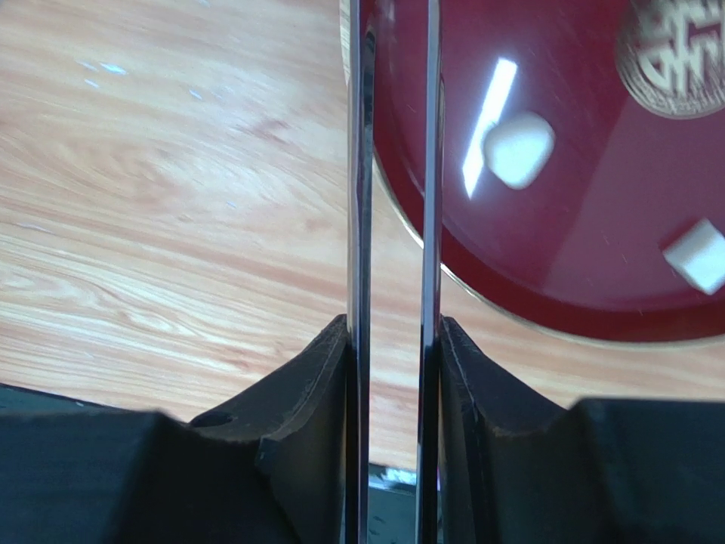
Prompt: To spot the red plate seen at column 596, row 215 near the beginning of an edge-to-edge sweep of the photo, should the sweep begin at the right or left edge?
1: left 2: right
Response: 2

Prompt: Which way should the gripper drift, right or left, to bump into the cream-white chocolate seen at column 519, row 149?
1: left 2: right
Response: 2

